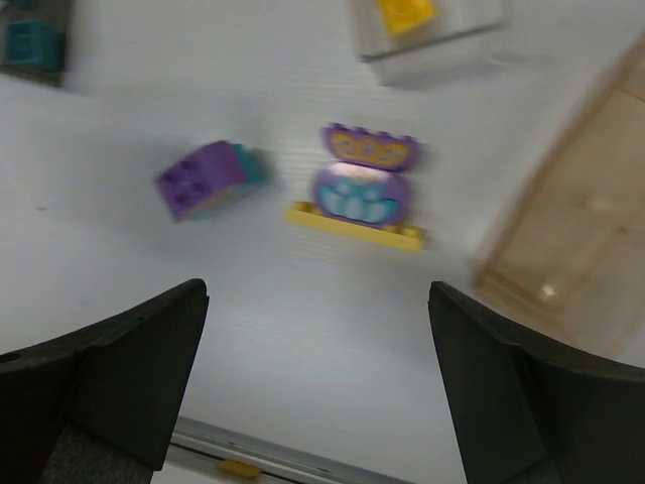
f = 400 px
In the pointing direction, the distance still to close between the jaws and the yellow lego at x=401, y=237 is 8.5 cm.
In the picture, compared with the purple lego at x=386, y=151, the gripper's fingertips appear lower.
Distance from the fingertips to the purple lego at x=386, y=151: 13.3 cm.
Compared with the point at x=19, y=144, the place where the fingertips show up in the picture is lower.
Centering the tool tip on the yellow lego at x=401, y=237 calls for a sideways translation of 5.0 cm to the right.
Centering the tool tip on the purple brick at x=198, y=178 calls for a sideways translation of 8.1 cm to the left.
